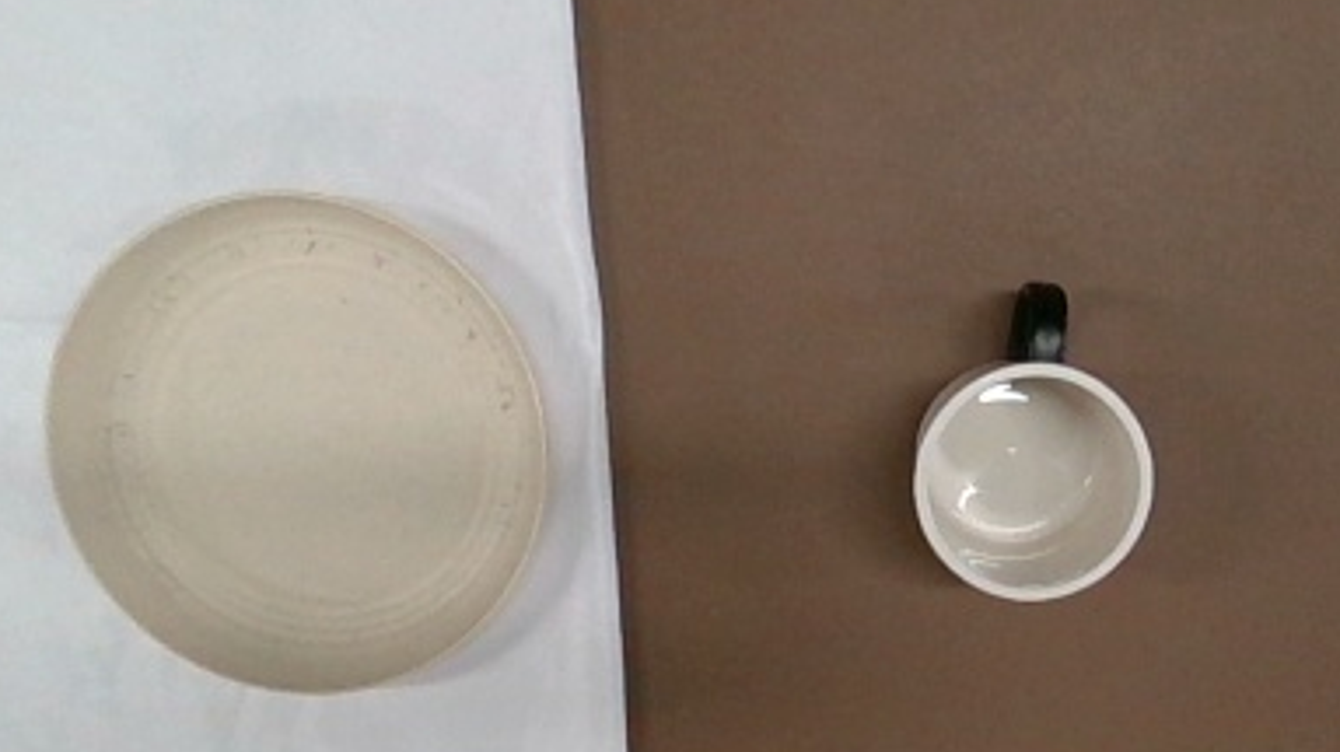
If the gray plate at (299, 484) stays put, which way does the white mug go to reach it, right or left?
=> left
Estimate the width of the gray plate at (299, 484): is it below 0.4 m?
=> yes
